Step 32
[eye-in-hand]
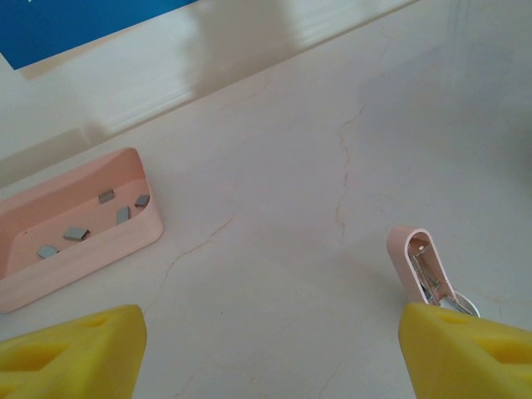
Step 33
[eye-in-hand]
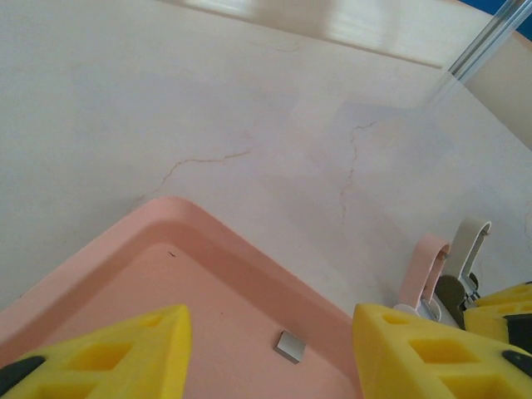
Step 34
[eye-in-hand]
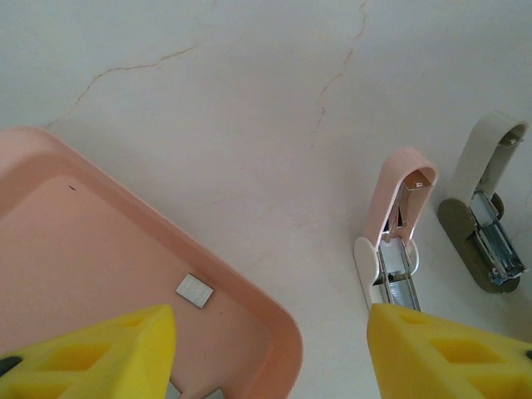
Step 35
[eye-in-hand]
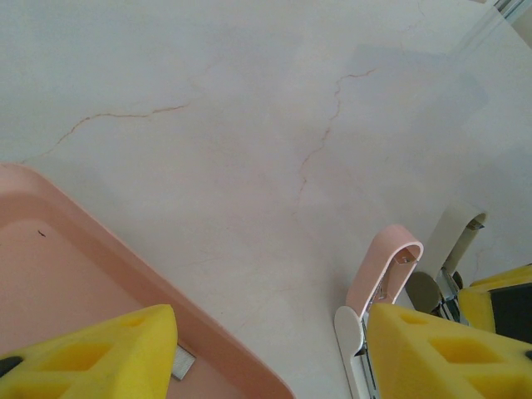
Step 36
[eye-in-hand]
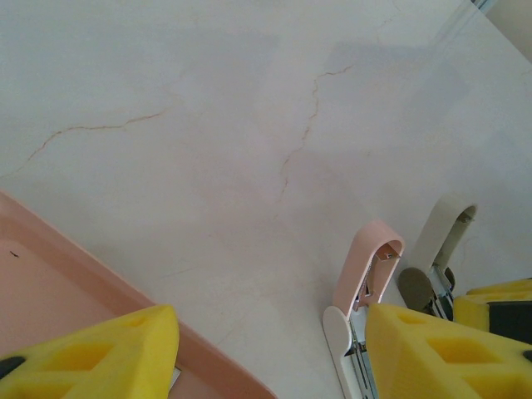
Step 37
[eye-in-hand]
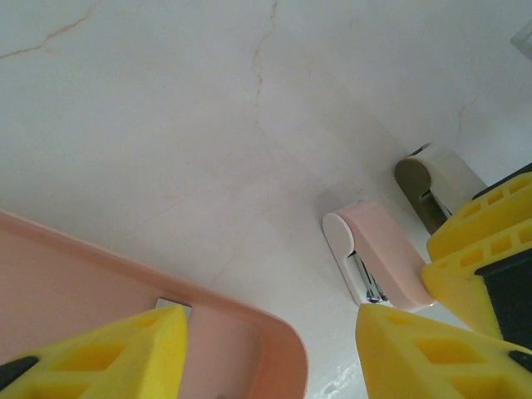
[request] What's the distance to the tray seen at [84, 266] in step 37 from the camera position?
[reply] Maybe 6.1 inches.
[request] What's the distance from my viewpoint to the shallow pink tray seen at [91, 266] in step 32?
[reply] The shallow pink tray seen at [91, 266] in step 32 sits about 11.9 inches away.
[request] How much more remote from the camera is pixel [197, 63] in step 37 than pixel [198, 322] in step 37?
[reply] Just about 1.5 inches.
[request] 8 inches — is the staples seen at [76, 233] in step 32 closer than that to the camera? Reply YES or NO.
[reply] NO.
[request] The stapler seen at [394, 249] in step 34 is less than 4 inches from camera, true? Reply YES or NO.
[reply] NO.
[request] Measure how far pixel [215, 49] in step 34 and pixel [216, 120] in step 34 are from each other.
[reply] Best guess: 2.5 inches.
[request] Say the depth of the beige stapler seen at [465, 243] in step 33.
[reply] Estimated at 10.4 inches.
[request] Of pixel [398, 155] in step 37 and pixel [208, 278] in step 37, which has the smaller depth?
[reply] The nearer one is pixel [208, 278] in step 37.
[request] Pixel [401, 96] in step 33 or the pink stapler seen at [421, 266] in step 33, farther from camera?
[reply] Looks like pixel [401, 96] in step 33.
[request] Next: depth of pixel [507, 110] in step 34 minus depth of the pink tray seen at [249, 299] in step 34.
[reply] It's 3.8 inches farther away.
